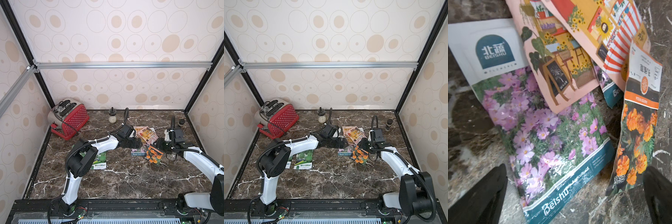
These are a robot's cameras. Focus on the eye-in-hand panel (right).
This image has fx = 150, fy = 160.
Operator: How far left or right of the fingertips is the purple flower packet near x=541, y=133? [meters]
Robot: left: 0.029 m
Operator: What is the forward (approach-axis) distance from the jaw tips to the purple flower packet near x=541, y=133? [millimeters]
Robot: 43 mm
